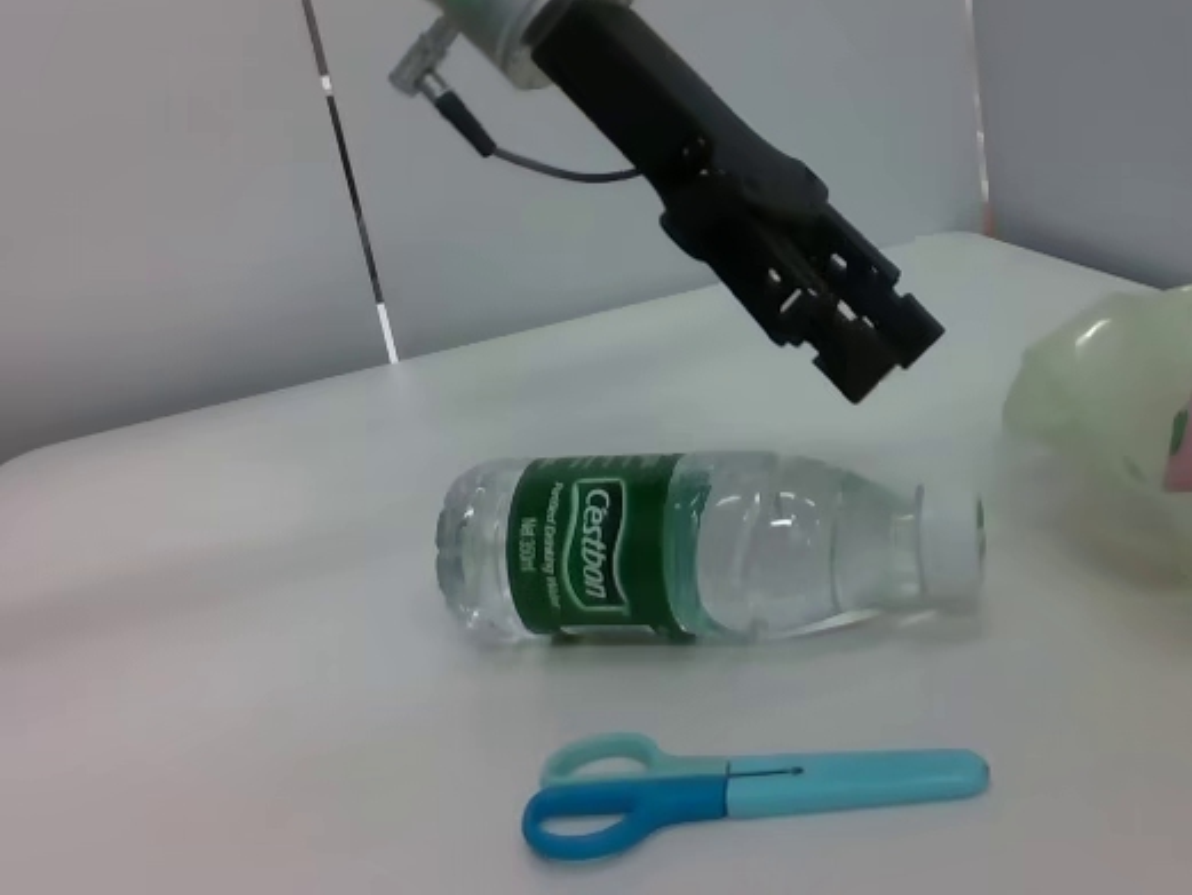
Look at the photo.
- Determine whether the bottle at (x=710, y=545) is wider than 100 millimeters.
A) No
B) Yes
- A
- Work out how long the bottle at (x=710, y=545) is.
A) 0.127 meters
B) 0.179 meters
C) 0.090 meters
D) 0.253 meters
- B
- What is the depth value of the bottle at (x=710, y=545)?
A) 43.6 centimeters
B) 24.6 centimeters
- A
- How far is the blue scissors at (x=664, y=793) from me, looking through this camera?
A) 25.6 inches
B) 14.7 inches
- B
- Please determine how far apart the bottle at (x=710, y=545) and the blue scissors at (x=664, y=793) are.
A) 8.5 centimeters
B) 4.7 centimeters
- A
